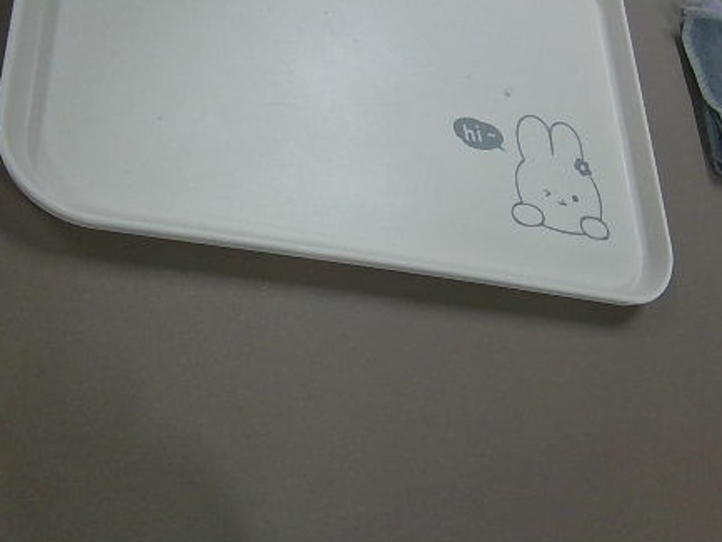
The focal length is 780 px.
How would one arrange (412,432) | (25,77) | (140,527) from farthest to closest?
(412,432), (25,77), (140,527)

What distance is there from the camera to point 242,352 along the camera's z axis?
0.277m

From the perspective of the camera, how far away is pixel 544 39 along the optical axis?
41.2 centimetres

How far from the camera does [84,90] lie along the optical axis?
28.0 cm

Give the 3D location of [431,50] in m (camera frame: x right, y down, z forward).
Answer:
(0.034, -0.106, 0.369)

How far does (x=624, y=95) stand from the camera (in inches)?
16.69

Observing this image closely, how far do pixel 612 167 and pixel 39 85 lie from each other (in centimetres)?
27.8

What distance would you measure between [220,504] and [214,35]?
0.598 ft

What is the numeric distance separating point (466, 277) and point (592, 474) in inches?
3.95

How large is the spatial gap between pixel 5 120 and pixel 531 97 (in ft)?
0.813

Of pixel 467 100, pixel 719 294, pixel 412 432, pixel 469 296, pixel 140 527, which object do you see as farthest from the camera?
pixel 719 294

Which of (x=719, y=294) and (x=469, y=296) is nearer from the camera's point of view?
(x=469, y=296)

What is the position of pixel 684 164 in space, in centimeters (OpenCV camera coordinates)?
(18.2, -6.0, 43.5)

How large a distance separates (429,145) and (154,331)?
15.2cm

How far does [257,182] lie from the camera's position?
0.988 feet

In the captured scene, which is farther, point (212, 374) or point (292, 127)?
point (292, 127)

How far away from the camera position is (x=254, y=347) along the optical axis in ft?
0.917

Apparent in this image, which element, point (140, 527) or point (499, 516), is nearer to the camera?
point (140, 527)

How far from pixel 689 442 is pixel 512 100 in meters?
0.184

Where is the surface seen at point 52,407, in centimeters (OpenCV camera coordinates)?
(-9.6, 4.2, 24.2)

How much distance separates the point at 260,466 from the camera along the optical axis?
26.7cm

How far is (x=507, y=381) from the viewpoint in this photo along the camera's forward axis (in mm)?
327

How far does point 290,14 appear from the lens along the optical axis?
0.336 meters
